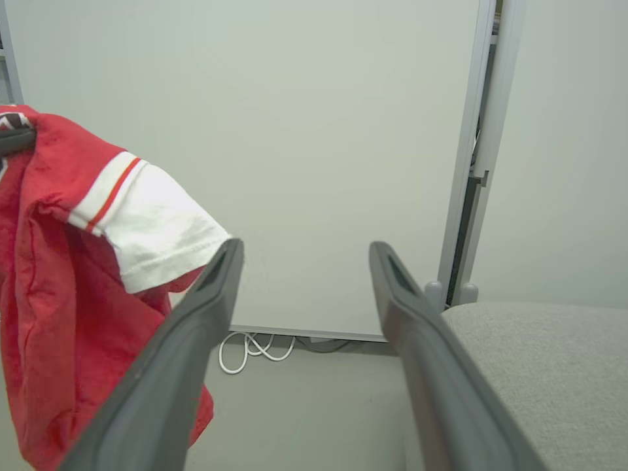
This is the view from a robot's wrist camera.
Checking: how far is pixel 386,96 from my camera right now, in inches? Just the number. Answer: 24.7
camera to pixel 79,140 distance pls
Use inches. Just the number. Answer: 7.0
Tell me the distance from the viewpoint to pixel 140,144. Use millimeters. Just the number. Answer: 704
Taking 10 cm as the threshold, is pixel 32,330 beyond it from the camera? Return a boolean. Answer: True
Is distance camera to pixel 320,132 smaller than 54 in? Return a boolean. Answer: True
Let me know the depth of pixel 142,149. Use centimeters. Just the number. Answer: 70.5
